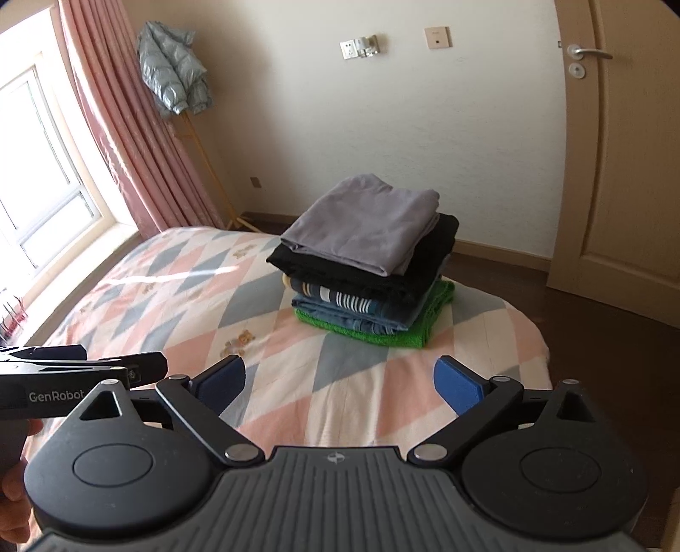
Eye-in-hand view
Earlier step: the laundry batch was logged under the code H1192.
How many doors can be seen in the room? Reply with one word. One
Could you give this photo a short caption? A gripper faces a neat stack of folded clothes on a bed in a sunlit room.
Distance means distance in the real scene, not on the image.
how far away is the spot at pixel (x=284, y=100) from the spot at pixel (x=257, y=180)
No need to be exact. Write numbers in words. seventy-one centimetres
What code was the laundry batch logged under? The laundry batch was logged under the code H1192.
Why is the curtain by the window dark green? The curtain by the window is actually pink, not dark green.
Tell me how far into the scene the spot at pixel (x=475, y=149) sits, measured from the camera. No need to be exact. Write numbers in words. one hundred twelve centimetres
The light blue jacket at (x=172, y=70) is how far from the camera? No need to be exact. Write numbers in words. one hundred twenty-two centimetres
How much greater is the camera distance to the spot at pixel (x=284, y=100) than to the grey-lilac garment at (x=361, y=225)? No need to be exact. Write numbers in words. ninety-six centimetres
